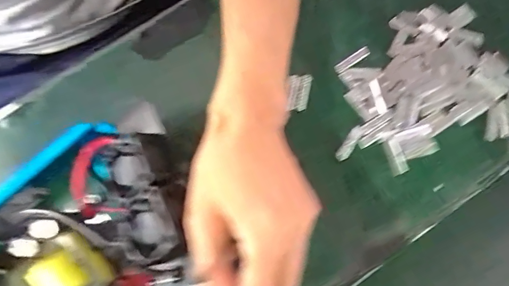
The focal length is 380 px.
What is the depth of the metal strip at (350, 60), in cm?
33.0
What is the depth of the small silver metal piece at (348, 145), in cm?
32.2
